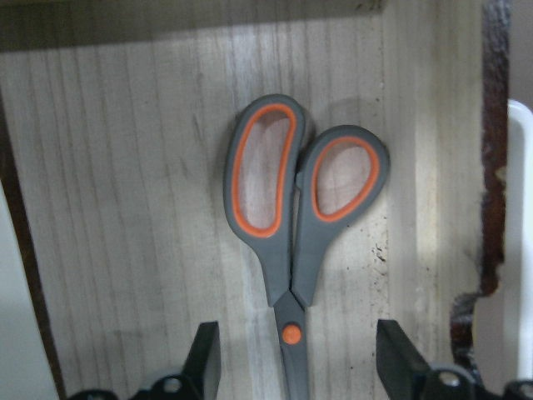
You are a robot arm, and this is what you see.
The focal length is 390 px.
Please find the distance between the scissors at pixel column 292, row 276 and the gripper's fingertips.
43 millimeters.

